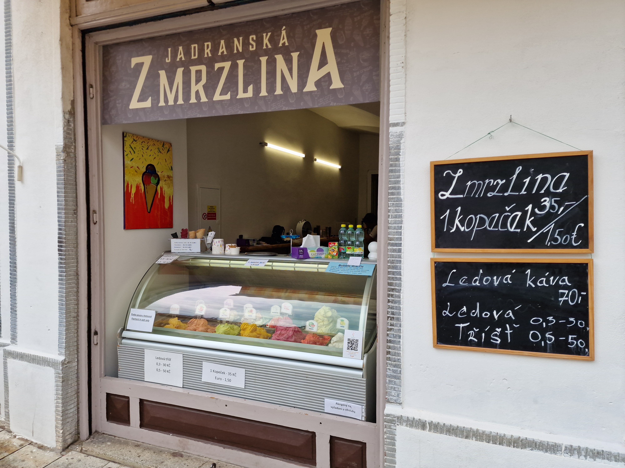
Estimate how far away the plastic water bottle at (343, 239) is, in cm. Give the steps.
Edges: (343, 224), (342, 258)
Physical size ≈ 22.8 cm
Size in pixels = √((343 − 342)² + (258 − 224)²) = 34 px
Focal length ≈ 420 px
Distance from the camera = focal length × physical size ÷ size in pixels = 420 × 22.8 ÷ 34 = 281.6 cm
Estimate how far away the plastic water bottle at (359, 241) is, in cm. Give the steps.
Edges: (360, 224), (358, 256)
Physical size ≈ 20.7 cm
Size in pixels = √((360 − 358)² + (256 − 224)²) = 32 px
Distance from the camera = focal length × physical size ÷ size in pixels = 420 × 20.7 ÷ 32 = 271.7 cm
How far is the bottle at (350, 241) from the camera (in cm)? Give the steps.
Edges: (349, 224), (348, 258)
Physical size ≈ 22.4 cm
Size in pixels = √((349 − 348)² + (258 − 224)²) = 34 px
Distance from the camera = focal length × physical size ÷ size in pixels = 420 × 22.4 ÷ 34 = 276.7 cm
